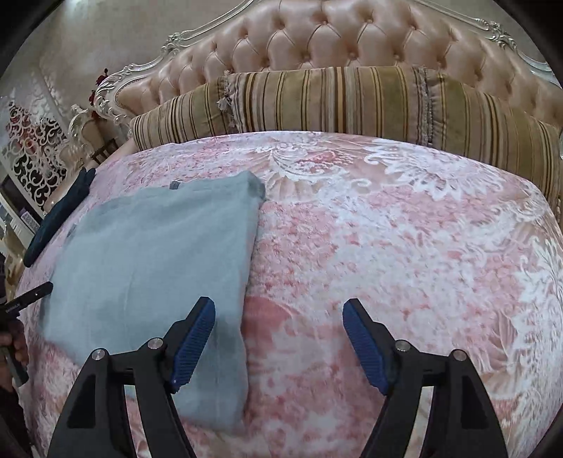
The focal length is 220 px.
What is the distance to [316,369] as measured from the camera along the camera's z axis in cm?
11.3

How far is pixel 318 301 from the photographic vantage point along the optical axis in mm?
140

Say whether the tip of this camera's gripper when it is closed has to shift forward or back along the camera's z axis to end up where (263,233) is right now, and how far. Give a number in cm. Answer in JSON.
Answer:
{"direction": "forward", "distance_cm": 5.7}

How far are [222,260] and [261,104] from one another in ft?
1.571

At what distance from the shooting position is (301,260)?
16.2 cm

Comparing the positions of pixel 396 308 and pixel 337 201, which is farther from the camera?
pixel 337 201

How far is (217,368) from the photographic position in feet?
0.372

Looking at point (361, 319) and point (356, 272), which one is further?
point (356, 272)

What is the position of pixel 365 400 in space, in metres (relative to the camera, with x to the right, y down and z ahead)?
(0.051, 0.091, 0.095)

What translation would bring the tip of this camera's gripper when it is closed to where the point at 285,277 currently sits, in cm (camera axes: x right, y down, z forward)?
(0.4, -1.2, 2.7)

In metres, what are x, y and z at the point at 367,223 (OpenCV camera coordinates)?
(0.074, -0.017, 0.168)

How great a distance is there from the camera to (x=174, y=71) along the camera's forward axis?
2.019 feet

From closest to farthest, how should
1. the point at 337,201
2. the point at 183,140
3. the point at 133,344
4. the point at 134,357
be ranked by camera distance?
the point at 134,357 < the point at 133,344 < the point at 337,201 < the point at 183,140

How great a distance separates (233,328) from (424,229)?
0.540 feet

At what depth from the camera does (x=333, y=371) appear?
0.363 ft

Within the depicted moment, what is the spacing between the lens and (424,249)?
0.142 metres

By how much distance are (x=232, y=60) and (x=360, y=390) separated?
85.4cm

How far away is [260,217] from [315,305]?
97 mm

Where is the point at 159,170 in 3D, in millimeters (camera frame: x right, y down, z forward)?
(-205, -127, 321)

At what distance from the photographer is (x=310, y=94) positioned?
422 millimetres

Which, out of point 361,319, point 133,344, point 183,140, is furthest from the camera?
point 183,140

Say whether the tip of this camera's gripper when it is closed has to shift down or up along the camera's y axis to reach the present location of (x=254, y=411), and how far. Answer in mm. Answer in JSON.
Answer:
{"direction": "down", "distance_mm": 66}

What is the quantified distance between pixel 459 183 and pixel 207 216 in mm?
270

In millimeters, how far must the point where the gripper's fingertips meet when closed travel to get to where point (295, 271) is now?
35

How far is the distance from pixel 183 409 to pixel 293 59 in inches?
30.11

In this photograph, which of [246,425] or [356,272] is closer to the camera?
[246,425]

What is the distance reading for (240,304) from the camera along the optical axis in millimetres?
137
